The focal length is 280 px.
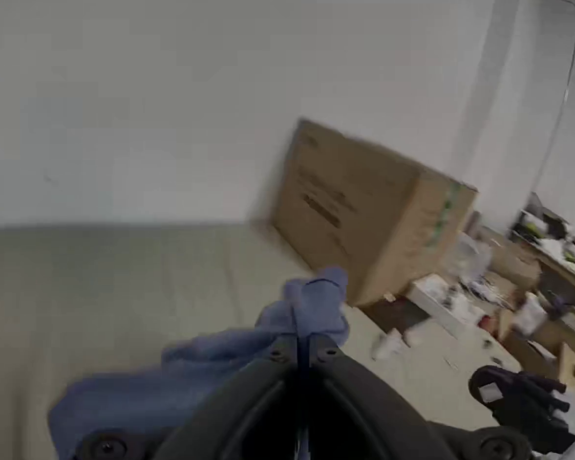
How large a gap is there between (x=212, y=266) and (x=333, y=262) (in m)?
0.395

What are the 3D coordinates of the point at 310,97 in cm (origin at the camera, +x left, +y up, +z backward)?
(-9.1, 54.8, -106.2)

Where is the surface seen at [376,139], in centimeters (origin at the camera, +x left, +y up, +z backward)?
(-45.3, 46.7, -132.7)

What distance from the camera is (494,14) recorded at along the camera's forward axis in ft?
3.747

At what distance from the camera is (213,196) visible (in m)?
1.092

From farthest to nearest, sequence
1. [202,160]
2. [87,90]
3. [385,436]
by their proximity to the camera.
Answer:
[202,160] → [87,90] → [385,436]

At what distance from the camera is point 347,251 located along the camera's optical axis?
0.864m

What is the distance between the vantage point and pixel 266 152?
43.65 inches

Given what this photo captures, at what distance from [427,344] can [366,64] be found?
117.4 centimetres

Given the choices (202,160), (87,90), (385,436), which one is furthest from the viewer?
(202,160)

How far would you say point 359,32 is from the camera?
0.982 metres

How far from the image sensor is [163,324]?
23.41 inches

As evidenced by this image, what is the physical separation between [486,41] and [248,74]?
165.3 centimetres

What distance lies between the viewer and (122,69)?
0.673 m

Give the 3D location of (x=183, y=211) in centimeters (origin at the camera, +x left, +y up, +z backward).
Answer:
(41.3, 7.0, -105.9)

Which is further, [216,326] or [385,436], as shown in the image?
[216,326]

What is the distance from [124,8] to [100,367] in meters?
0.948

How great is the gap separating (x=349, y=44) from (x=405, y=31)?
37.1 cm

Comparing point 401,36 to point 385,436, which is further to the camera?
point 401,36

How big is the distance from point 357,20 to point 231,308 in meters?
1.215

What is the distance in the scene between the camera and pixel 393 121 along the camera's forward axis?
1.308 m

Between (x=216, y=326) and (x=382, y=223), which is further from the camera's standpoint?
(x=382, y=223)

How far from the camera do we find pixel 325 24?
0.905m
